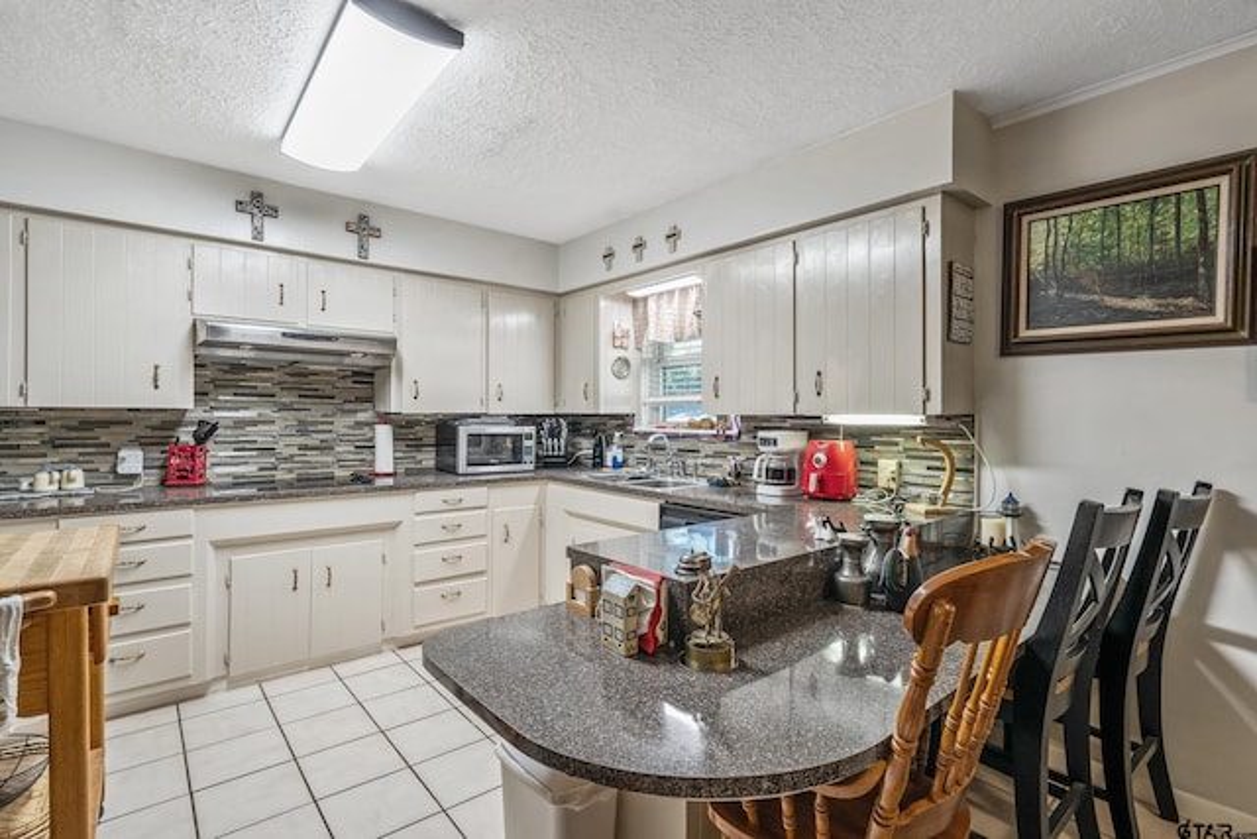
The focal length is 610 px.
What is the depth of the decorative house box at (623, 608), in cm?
130.3
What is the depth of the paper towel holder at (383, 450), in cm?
363.3
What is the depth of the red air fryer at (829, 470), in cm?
282.2
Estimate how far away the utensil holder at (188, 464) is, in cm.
309.8
